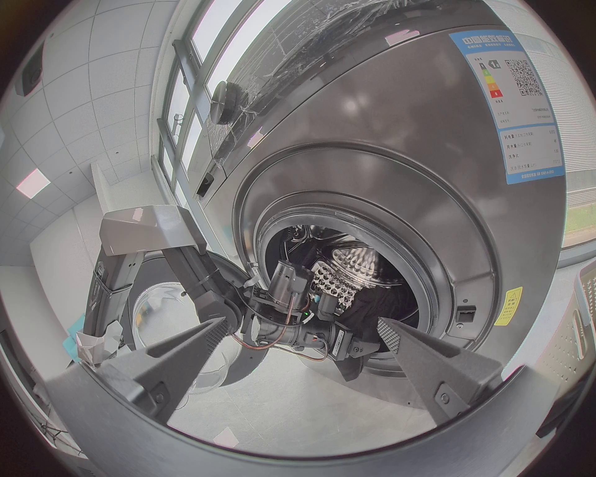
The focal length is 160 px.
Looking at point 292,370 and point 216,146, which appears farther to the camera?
point 292,370

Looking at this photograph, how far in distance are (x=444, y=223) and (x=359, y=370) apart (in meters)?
0.283

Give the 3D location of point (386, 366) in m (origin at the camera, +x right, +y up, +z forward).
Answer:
(0.174, -0.253, 0.241)

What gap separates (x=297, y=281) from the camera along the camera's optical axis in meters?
0.215

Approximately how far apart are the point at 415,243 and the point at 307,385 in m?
0.679

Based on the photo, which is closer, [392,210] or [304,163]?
[392,210]

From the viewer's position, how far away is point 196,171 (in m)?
0.298

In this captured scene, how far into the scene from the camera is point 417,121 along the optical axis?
0.259ft

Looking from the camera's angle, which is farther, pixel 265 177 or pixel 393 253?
pixel 265 177

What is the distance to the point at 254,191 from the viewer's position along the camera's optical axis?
231mm

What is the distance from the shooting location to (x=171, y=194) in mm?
2741

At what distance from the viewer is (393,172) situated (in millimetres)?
111

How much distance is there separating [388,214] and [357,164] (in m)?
0.053

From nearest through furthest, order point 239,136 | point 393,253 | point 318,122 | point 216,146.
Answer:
point 318,122, point 393,253, point 239,136, point 216,146

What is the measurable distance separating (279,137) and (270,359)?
0.888 meters

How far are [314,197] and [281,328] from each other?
0.179 metres

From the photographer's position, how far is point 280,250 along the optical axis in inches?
13.99

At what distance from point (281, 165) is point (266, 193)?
5.5 centimetres

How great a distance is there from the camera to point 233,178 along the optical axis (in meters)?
0.235

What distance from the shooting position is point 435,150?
0.268 ft

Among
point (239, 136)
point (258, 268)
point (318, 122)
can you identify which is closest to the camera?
point (318, 122)

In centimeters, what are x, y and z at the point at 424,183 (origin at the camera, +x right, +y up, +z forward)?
(9.5, 4.1, 9.9)

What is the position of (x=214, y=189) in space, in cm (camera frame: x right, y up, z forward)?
(-16.7, 9.8, 29.1)
